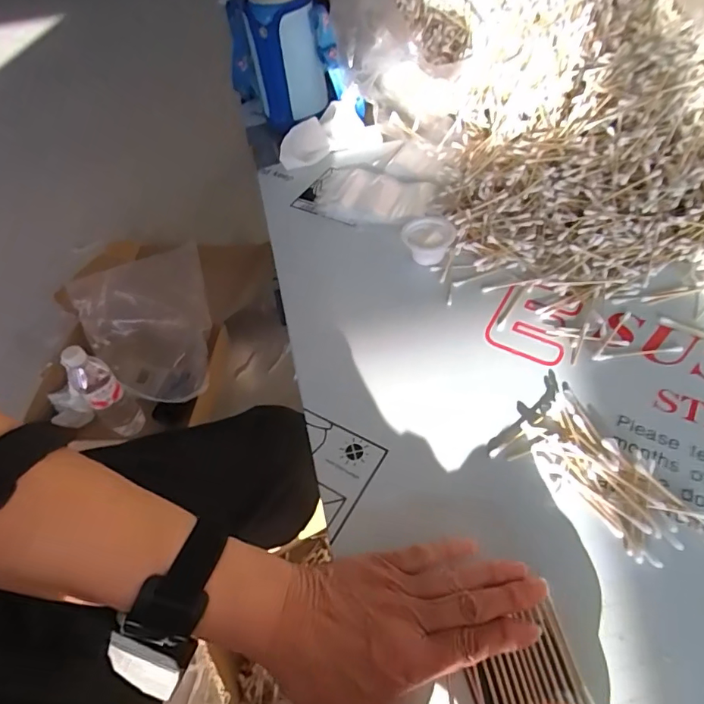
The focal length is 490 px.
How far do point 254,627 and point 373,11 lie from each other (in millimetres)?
675

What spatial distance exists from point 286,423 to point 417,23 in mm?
496

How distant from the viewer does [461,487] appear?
372 millimetres

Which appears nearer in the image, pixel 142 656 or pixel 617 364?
pixel 142 656

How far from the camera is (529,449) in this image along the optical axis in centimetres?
37.6

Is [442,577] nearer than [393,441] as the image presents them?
Yes

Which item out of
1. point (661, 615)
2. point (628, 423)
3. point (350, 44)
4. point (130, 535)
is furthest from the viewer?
point (350, 44)

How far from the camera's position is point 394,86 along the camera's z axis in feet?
2.105

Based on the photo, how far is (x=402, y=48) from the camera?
0.508m

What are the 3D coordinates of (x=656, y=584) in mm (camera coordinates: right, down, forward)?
(198, 151, 315)

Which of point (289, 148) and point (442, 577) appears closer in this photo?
point (442, 577)

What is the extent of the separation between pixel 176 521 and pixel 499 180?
0.457 meters

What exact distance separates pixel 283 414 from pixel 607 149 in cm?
43.1

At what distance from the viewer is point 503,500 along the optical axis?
0.361 metres

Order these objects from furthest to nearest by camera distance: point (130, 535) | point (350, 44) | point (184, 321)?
point (184, 321) > point (350, 44) > point (130, 535)

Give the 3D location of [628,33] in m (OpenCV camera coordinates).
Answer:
(0.317, -0.364, 0.550)

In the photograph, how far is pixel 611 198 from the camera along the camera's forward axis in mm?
489

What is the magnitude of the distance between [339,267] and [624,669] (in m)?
0.402

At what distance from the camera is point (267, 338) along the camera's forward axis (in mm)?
1032

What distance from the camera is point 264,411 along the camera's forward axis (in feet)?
1.720

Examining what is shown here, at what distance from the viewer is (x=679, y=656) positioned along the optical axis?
294 millimetres

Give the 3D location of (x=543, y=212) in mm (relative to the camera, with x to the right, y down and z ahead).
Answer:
(199, -145, 501)

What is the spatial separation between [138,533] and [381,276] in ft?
1.072
